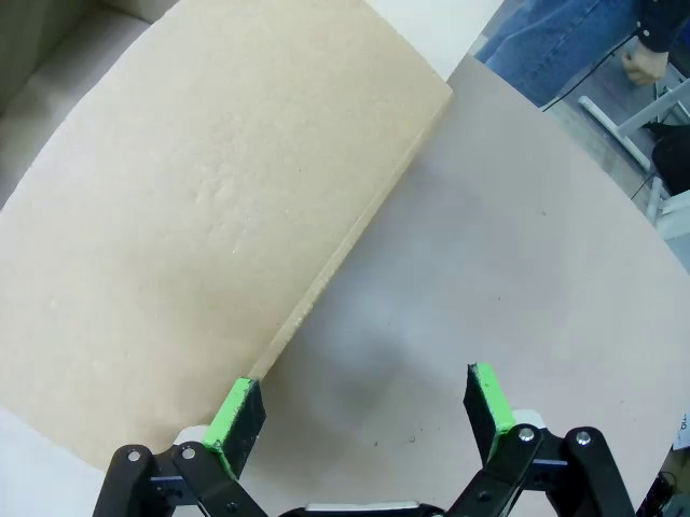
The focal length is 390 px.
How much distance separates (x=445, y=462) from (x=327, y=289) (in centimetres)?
15.4

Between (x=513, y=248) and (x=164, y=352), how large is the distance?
0.26 m

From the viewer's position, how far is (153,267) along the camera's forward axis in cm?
12.8

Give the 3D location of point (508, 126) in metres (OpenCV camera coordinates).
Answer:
(0.141, -0.123, 0.304)

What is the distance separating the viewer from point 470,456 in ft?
0.84

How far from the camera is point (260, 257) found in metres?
0.14

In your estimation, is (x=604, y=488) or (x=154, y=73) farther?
(x=154, y=73)

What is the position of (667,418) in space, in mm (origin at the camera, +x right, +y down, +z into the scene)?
(339, 159, 285)

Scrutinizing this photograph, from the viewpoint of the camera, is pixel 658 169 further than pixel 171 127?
Yes

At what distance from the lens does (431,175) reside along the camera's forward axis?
11.25 inches

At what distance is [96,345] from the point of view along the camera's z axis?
120 millimetres

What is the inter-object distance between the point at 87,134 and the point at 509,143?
0.999 ft

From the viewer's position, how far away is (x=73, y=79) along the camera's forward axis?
256 millimetres

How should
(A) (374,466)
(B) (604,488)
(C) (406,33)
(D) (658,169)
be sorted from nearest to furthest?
(B) (604,488), (C) (406,33), (A) (374,466), (D) (658,169)

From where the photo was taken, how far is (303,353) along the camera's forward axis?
0.25 metres

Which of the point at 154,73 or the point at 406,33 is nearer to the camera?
the point at 154,73

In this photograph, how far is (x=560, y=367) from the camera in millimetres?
276

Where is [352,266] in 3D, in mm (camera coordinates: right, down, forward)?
(4, -1, 267)

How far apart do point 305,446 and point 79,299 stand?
7.11 inches

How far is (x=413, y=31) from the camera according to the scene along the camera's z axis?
194 millimetres

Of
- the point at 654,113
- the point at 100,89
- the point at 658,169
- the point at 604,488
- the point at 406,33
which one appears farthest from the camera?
the point at 658,169

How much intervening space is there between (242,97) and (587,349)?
1.031 feet

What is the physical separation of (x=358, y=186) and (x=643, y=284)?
1.053ft
